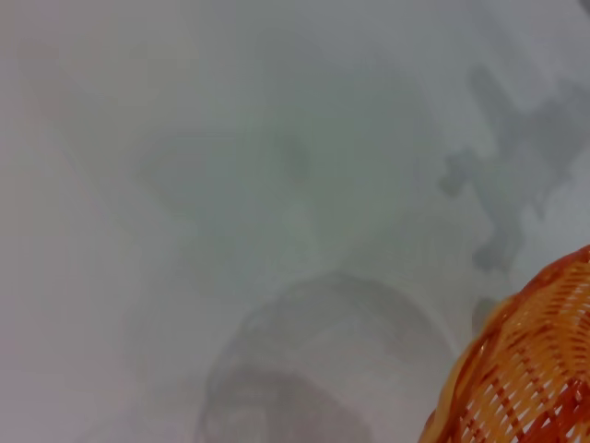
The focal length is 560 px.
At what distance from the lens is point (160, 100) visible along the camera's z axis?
1.032 ft

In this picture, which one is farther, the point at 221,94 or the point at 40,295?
the point at 221,94

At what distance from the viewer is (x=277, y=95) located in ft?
1.195

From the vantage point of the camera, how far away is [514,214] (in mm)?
454

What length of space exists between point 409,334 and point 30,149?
23.4 cm

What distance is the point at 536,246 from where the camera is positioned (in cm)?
45.3

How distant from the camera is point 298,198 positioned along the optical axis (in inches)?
13.36

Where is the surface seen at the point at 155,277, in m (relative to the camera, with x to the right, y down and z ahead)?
(-0.064, 0.026, 0.271)

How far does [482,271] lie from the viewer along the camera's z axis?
15.97 inches

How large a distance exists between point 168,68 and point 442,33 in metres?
0.278

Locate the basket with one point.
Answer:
[535, 378]

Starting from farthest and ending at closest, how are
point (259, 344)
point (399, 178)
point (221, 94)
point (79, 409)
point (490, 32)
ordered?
1. point (490, 32)
2. point (399, 178)
3. point (221, 94)
4. point (259, 344)
5. point (79, 409)

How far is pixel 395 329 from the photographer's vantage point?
13.40 inches

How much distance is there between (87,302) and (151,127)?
0.339 feet

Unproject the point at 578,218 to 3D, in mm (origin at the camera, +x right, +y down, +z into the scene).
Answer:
(256, -5, 502)

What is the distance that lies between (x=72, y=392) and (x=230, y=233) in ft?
0.365

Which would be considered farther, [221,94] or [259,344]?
[221,94]

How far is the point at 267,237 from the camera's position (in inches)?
12.46
